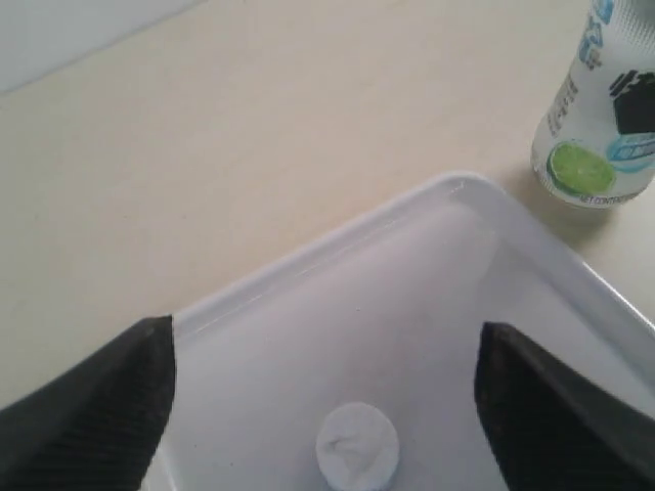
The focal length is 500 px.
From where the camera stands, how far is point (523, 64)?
407 mm

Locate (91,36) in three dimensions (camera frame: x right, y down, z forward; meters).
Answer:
(-0.216, -0.172, 0.469)

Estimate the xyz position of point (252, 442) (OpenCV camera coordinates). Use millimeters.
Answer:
(-37, 111, 257)

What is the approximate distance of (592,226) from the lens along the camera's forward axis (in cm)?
31.5

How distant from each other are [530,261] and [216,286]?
0.191 metres

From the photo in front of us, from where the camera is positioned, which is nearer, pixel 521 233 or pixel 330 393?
pixel 330 393

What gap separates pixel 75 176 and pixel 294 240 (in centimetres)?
18.0

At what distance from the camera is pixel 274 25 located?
0.472m

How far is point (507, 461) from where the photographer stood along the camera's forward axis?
10.3cm

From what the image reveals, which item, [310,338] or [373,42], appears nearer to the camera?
[310,338]

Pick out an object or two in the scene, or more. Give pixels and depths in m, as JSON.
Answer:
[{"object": "white tray", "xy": [450, 188], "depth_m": 0.341}, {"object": "small white bottle cap", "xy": [357, 446], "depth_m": 0.238}]

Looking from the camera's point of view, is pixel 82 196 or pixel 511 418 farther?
pixel 82 196

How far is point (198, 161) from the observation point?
0.378m

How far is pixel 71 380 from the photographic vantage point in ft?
0.284

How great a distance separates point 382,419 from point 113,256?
0.665 ft

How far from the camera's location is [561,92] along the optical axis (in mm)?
265

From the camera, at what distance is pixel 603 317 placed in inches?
10.93

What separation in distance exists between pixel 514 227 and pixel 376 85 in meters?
0.167
